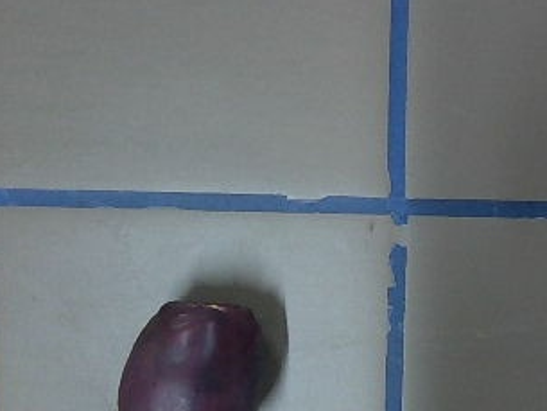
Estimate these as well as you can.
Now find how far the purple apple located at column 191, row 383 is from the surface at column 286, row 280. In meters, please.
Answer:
Measured point to point, the surface at column 286, row 280 and the purple apple located at column 191, row 383 are 0.084 m apart.
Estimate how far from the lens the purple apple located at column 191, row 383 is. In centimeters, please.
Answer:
The z-distance from the camera to the purple apple located at column 191, row 383 is 43.2 cm.
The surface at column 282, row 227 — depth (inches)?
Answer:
From the viewpoint of this photo, the surface at column 282, row 227 is 18.8 in away.
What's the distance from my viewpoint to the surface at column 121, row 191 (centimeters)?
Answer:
The range from the camera to the surface at column 121, row 191 is 48.9 cm.
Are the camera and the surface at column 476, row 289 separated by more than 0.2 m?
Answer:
Yep
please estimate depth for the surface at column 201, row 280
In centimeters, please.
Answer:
Measured from the camera, the surface at column 201, row 280 is 48.8 cm away.
